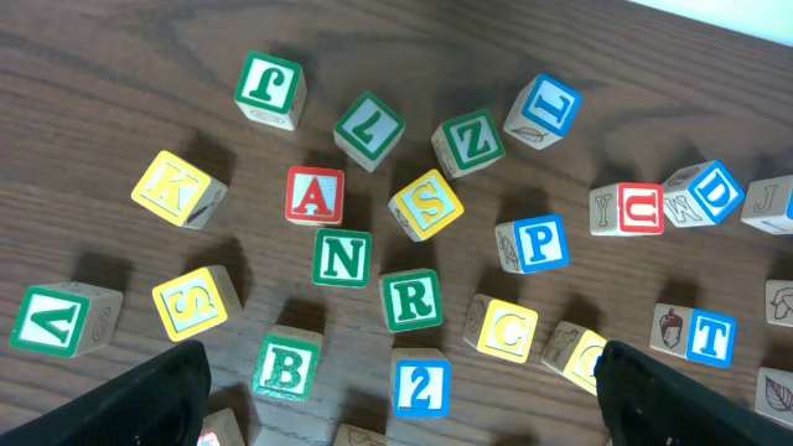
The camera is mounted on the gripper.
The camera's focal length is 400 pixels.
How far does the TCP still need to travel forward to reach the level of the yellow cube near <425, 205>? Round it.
13 centimeters
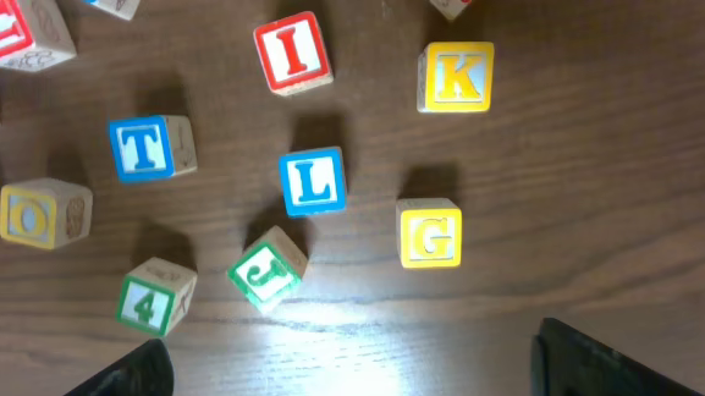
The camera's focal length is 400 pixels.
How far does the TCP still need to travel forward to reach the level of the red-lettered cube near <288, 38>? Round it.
13 centimeters
